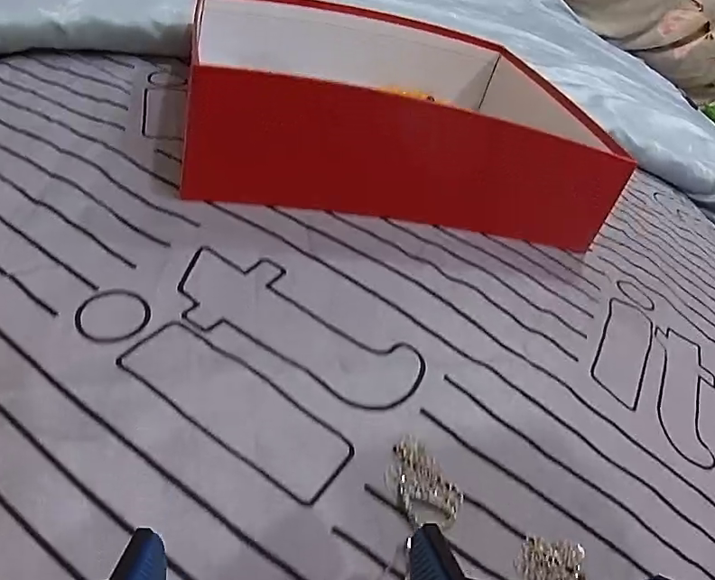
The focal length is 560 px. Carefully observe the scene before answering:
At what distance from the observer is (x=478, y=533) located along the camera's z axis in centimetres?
15.6

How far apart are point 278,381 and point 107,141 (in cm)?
17.2

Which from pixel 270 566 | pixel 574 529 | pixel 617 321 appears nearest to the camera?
pixel 270 566

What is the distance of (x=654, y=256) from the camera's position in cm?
34.4

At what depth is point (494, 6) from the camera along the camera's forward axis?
846mm

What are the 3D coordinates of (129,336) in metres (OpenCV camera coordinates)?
(-0.074, 0.014, 0.171)

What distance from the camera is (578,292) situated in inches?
10.70

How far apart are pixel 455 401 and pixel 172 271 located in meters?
0.114

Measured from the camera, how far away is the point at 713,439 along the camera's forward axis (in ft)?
0.742

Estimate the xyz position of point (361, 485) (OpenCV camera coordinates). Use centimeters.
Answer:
(0.2, 5.7, 15.7)

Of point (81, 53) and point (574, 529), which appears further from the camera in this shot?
point (81, 53)

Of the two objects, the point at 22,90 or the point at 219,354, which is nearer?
the point at 219,354

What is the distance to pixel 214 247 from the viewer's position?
218mm

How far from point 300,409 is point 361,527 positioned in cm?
4.3

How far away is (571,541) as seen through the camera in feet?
0.535

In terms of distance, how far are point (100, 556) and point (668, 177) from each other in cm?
58.4

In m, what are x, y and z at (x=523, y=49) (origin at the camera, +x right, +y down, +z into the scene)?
(0.200, -0.290, 0.597)

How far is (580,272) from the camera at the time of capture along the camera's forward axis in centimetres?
29.0

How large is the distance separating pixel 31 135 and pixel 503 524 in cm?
28.5

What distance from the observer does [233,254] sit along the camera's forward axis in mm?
218

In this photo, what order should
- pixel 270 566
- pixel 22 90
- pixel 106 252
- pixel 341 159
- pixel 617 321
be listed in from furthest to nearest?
pixel 22 90
pixel 617 321
pixel 341 159
pixel 106 252
pixel 270 566

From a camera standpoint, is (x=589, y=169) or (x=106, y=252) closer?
(x=106, y=252)

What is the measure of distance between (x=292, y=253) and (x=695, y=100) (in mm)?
1360
